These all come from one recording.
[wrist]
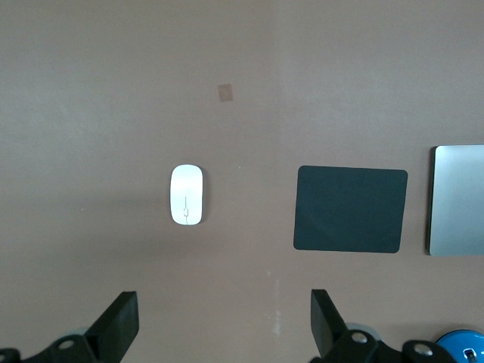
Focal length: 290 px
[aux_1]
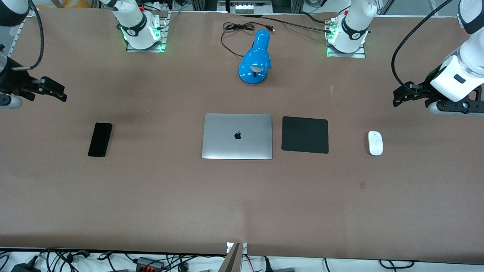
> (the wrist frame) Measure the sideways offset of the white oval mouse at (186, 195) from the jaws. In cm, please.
9.5 centimeters left
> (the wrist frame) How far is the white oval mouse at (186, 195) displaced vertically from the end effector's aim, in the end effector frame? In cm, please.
1.0 centimeters up
